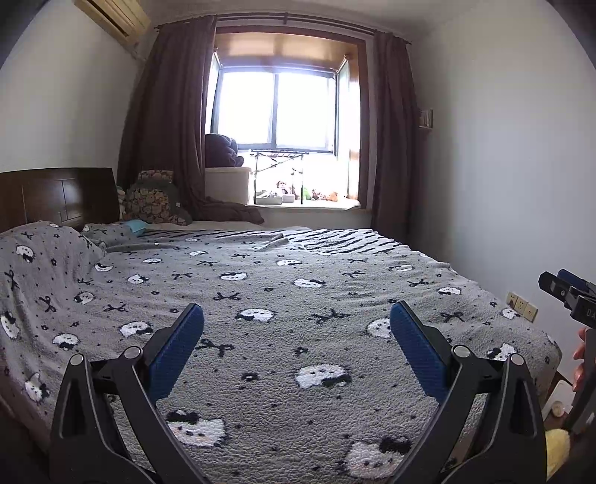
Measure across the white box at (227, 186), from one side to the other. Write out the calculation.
Actual size ≈ 27.2 cm
Edge pixels: (227, 201), (228, 167)
Apparent size = √((228 − 227)² + (201 − 167)²) = 34 px
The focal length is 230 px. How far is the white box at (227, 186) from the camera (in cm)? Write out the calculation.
Depth = focal length × actual size ÷ apparent size = 230 × 27.2 ÷ 34 = 184.0 cm
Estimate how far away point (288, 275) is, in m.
0.771
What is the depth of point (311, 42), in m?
1.819
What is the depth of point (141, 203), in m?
1.406
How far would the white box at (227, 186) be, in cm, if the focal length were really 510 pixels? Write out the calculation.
Depth = focal length × actual size ÷ apparent size = 510 × 27.2 ÷ 34 = 408.0 cm
